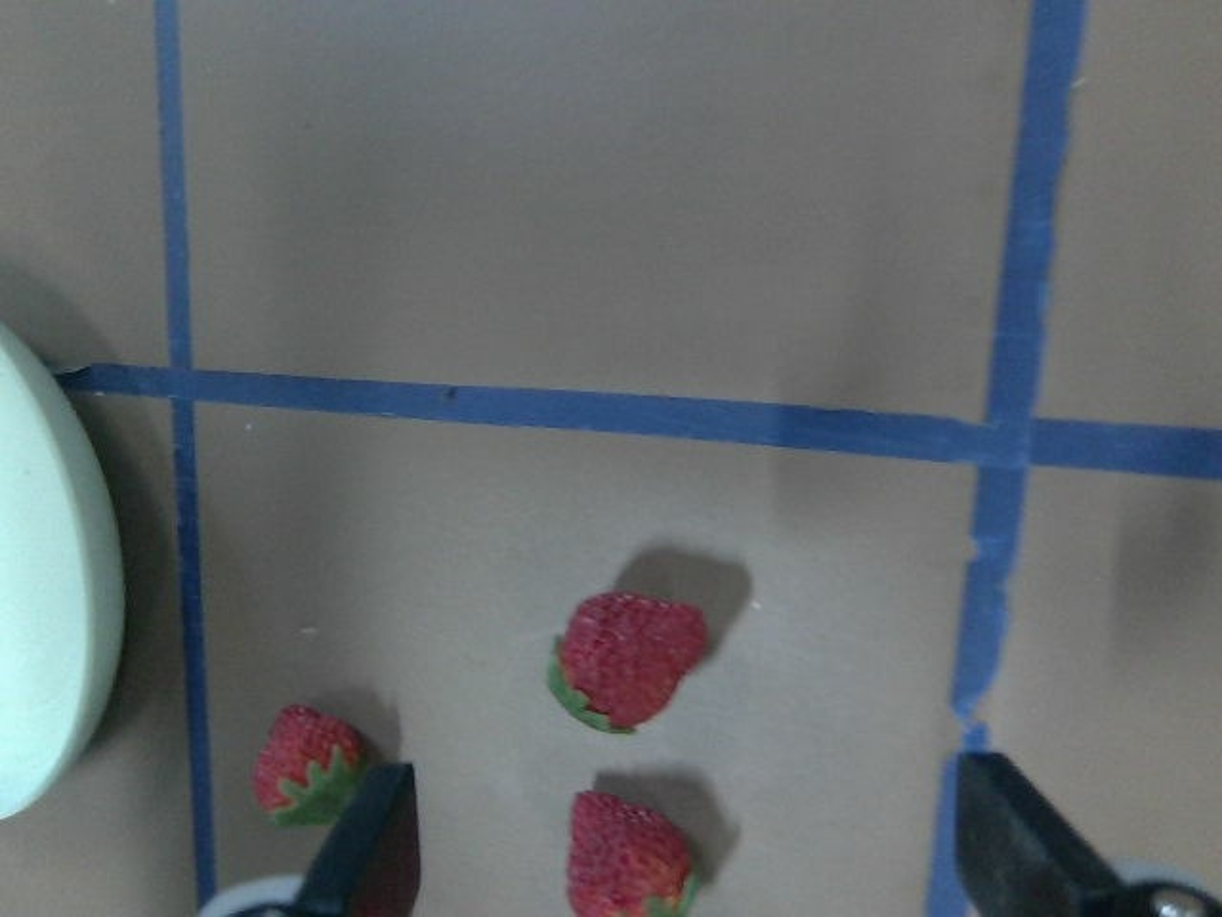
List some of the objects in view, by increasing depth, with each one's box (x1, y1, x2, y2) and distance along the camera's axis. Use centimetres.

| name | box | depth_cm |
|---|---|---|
| red strawberry | [548, 592, 706, 732] | 19.8 |
| red strawberry | [567, 791, 699, 917] | 21.6 |
| red strawberry | [254, 705, 367, 825] | 24.9 |
| white plate | [0, 325, 122, 818] | 30.4 |

